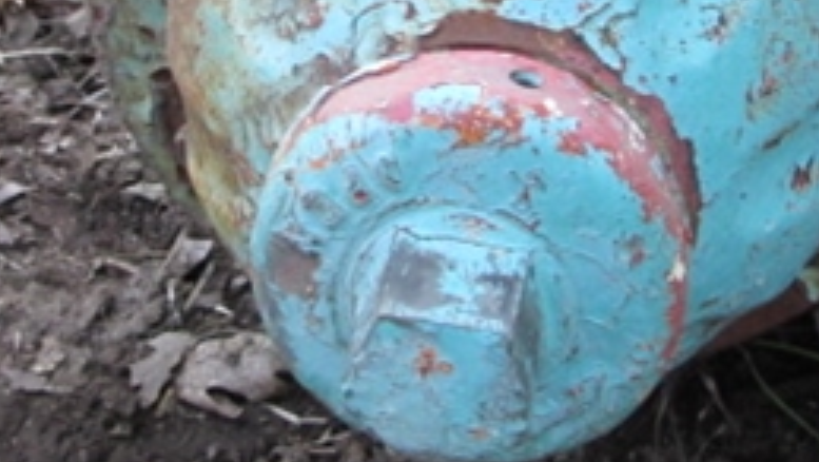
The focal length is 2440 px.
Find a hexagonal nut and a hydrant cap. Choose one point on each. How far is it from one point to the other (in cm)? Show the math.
Hexagonal nut: at (447, 321), depth ≈ 60.6 cm
Hydrant cap: at (475, 254), depth ≈ 61.1 cm
Difference in the image plane ≈ 1.8 cm
Depth difference = 61.1 - 60.6 = 0.5 cm
Straight-line distance = √(difference in the image plane² + depth difference²) = √(1.8² + 0.5²) = 1.9 cm
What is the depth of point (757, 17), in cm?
66.3
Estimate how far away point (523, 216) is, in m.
0.613
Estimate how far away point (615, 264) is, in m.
0.620
